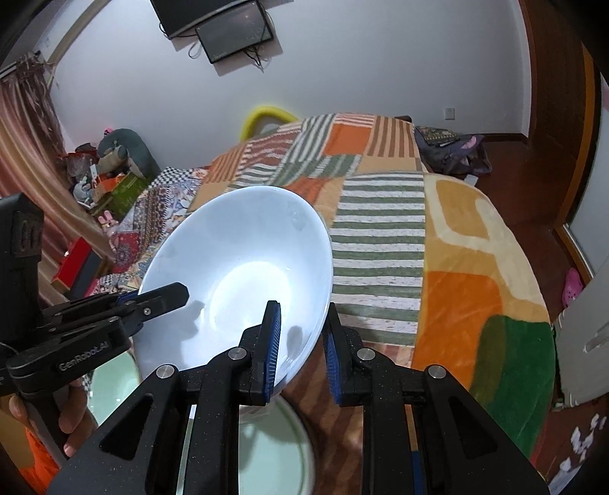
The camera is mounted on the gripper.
[INFO] estimated 3D distance, point (377,229) to point (249,379) (cm): 26.1
[INFO] point (361,196) depth estimate (cm): 33.8
[INFO] est. distance point (434,116) to point (185,103) (cm): 168.5
[INFO] sensor-to-point (446,186) distance (cm): 29.4
[INFO] point (377,229) depth estimate (cm): 28.9
[INFO] estimated depth of point (434,116) (cm): 121.9
